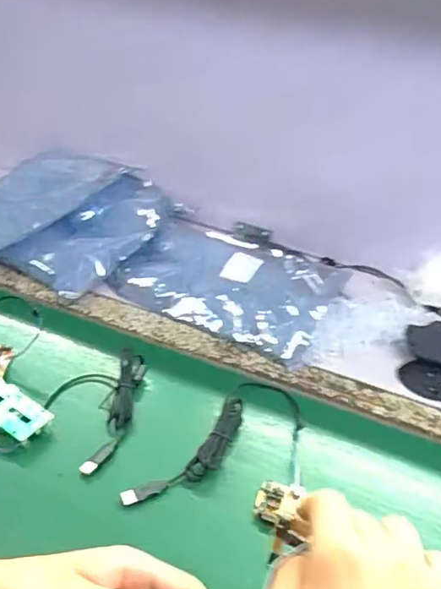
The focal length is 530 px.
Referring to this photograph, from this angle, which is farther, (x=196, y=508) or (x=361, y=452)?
(x=361, y=452)

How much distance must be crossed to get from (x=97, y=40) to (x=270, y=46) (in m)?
0.316

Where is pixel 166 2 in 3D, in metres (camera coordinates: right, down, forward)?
(-0.087, -0.406, 0.887)

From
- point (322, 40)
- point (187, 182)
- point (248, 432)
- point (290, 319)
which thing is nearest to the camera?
point (248, 432)

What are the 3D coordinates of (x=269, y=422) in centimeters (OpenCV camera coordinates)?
(5.3, 14.3, 57.1)

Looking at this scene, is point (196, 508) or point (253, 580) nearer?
point (253, 580)

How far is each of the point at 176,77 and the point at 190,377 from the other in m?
0.627

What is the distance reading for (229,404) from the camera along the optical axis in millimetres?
576

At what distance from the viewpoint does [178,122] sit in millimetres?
1143

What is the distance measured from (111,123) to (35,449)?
822mm

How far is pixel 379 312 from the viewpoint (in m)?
0.736

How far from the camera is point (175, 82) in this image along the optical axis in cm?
105.5

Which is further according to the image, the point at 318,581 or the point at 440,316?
the point at 440,316

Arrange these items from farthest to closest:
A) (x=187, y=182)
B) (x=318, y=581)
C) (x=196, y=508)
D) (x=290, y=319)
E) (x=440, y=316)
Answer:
(x=187, y=182) > (x=440, y=316) > (x=290, y=319) > (x=196, y=508) > (x=318, y=581)

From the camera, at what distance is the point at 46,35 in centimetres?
104.2

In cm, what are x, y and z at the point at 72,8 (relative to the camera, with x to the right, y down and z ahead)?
(-24.9, -44.7, 97.5)

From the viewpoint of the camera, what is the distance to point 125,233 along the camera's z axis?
2.688ft

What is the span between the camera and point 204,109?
3.515 feet

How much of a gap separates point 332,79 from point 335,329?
15.79 inches

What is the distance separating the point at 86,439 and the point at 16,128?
0.986 m

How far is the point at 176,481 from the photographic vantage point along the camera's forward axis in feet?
1.629

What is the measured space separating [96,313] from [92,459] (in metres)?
0.244

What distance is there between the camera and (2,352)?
1.985 ft
